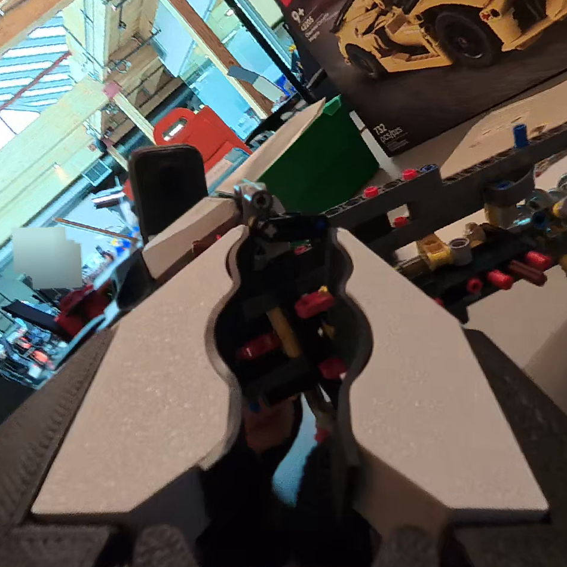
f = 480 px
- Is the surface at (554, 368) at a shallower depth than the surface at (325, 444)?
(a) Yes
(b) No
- a
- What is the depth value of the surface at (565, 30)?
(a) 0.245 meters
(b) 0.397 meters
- b
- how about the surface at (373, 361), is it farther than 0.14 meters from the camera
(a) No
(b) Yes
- a
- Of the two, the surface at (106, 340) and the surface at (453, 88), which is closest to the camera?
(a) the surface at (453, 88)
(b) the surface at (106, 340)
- b
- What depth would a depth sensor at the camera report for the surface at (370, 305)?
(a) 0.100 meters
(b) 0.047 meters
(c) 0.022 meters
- a
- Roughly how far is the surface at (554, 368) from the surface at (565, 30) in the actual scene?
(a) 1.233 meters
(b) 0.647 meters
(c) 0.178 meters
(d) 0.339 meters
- d
